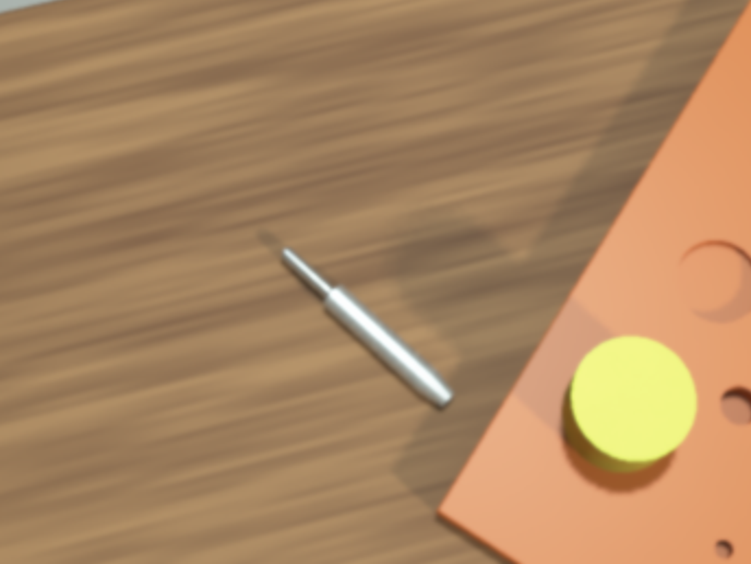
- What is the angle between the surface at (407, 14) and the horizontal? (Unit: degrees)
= 0
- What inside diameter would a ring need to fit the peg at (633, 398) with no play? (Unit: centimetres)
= 3.0
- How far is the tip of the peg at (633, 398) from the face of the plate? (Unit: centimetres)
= 2.4
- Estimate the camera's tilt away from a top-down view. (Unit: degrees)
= 14
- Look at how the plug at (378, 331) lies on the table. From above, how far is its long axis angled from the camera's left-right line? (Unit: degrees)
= 43
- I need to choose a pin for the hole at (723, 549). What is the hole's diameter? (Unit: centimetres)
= 0.5
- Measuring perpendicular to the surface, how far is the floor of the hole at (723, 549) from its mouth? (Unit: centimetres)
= 0.5
